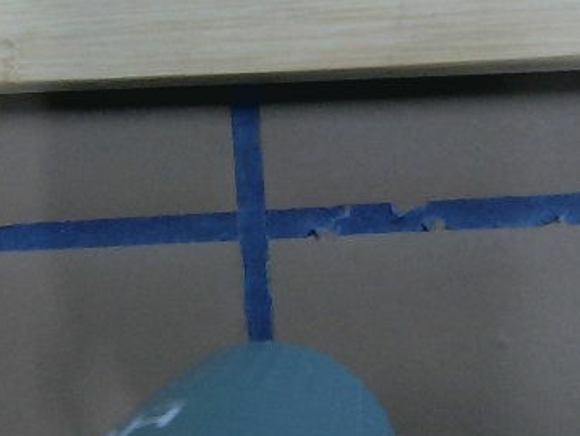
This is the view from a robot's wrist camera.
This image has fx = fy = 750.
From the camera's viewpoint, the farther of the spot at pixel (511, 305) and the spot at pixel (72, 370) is the spot at pixel (72, 370).
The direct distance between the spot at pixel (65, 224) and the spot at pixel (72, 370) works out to 5.1 cm.
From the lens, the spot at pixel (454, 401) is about 23.8 cm away.
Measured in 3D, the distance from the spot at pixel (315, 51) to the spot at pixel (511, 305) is 10.0 cm.
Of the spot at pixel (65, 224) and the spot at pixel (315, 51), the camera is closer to the spot at pixel (315, 51).
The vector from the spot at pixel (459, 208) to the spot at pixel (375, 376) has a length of 6.1 cm.
